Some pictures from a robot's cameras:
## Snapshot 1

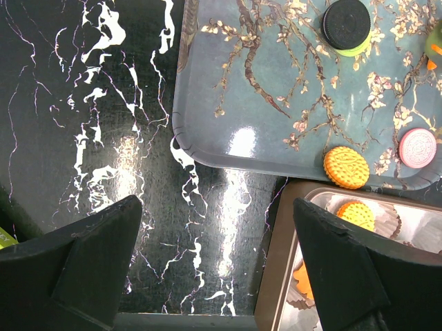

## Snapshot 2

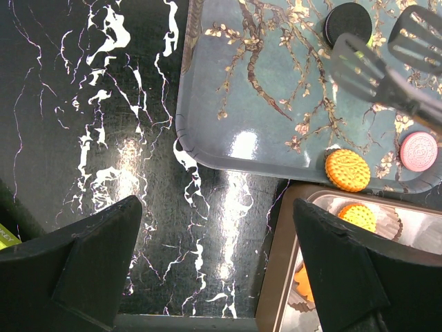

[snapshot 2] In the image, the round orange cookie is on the right.
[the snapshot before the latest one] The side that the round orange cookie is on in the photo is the right.
